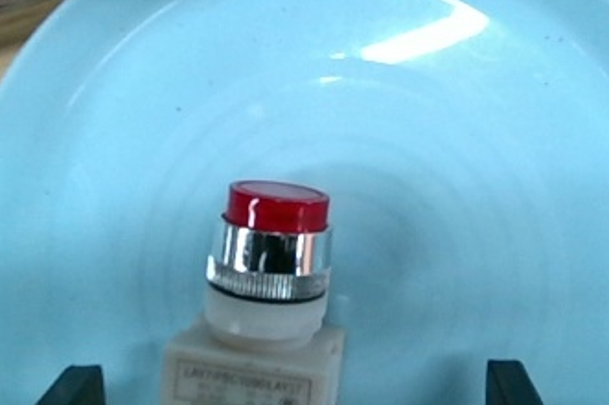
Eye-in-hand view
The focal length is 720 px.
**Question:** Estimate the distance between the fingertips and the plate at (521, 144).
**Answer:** I estimate 3.0 inches.

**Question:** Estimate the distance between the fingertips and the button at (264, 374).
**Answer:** I estimate 0.7 inches.

